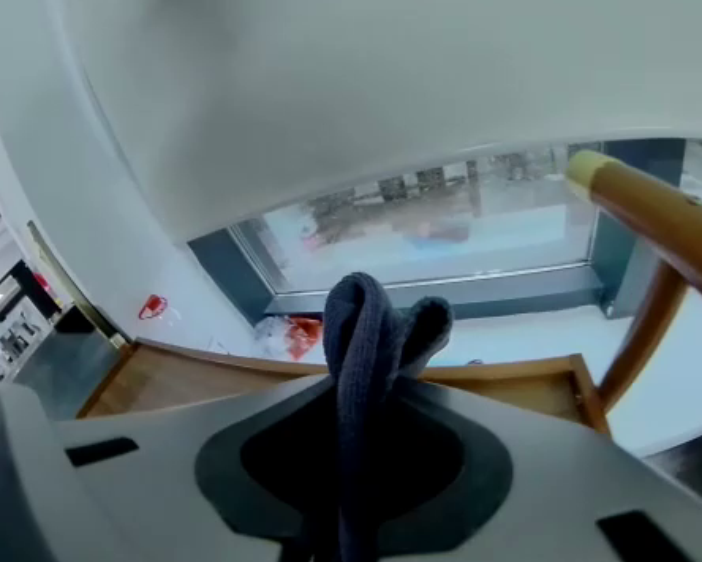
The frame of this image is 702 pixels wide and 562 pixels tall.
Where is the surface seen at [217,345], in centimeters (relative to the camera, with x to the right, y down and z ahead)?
(-35.0, 17.3, 57.8)

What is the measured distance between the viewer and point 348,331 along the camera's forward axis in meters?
0.099

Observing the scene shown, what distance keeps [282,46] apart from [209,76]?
11.6cm

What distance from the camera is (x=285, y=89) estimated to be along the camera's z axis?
209 millimetres

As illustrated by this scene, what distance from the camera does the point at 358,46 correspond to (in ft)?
0.537

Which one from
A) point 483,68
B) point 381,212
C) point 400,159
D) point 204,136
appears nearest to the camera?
point 483,68

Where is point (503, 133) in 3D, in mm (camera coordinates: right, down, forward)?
(146, -139, 176)

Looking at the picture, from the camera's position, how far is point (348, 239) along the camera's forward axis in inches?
33.10

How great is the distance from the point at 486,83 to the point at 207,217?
448 mm

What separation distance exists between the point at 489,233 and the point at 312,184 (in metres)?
0.531

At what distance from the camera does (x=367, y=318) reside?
8.9cm

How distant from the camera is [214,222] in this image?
38.5cm

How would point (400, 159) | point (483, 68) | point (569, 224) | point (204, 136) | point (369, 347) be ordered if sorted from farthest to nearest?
point (569, 224)
point (204, 136)
point (400, 159)
point (483, 68)
point (369, 347)

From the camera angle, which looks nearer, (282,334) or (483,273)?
(483,273)

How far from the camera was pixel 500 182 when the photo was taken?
51.6 centimetres

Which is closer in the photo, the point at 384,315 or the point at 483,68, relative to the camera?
the point at 384,315

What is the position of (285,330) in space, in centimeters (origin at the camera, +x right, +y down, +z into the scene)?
(-18.3, 13.8, 65.3)

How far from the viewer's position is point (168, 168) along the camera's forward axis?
33.7cm

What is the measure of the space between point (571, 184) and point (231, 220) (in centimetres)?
42.5

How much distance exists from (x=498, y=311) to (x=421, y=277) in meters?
0.196

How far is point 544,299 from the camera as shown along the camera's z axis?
0.384 metres

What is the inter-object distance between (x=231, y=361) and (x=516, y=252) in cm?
60.3

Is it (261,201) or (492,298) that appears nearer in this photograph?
(261,201)
